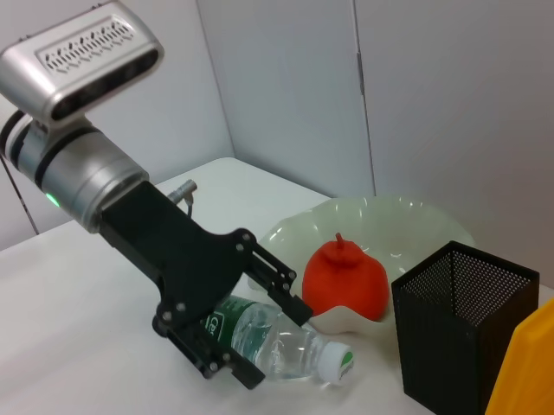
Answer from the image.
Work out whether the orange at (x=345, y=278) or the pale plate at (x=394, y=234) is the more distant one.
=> the pale plate
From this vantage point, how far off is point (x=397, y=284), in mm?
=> 383 millimetres
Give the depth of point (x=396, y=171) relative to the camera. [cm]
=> 61.3 centimetres
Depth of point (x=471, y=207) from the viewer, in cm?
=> 54.1 centimetres
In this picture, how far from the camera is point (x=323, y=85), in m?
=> 0.664 metres
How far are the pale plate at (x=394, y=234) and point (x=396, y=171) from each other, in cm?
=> 7.6 centimetres
